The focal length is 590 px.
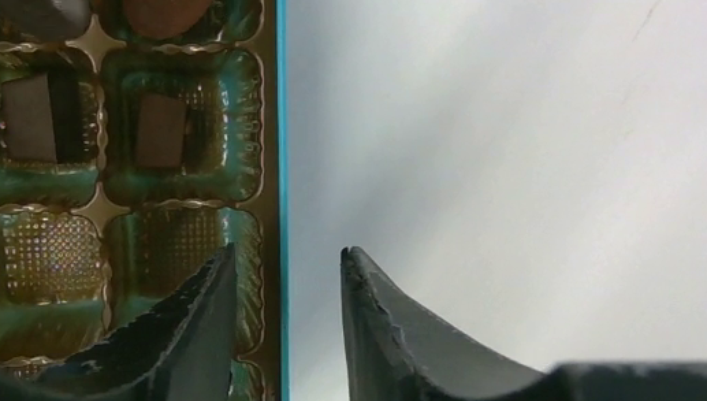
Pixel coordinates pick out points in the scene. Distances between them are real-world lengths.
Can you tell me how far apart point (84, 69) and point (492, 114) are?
0.150 meters

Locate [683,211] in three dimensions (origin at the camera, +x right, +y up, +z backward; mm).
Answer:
(140, -4, -267)

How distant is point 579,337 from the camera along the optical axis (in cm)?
25.9

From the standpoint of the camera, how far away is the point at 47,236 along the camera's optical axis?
0.165 m

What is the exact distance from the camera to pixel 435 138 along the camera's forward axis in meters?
0.228

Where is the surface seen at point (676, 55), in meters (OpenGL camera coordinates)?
(0.133, 0.060, -0.257)

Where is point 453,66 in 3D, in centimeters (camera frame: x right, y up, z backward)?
(3.7, 5.1, -22.7)

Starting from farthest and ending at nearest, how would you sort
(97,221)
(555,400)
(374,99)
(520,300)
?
(520,300)
(374,99)
(97,221)
(555,400)

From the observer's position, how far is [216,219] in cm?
17.1

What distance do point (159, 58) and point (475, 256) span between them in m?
0.142

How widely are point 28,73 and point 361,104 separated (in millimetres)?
112

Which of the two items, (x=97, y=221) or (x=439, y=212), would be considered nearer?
(x=97, y=221)

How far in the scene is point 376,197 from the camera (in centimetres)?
22.4

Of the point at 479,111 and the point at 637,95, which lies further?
the point at 637,95

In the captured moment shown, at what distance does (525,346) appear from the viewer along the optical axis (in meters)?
0.251

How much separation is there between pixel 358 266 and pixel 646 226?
0.593ft

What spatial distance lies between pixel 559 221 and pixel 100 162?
17.9 centimetres

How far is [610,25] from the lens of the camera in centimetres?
24.6

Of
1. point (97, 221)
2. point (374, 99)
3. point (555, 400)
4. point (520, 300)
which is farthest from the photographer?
point (520, 300)

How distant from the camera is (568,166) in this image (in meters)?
0.247

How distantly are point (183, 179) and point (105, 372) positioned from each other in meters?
0.108

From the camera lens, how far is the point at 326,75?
21.2 centimetres
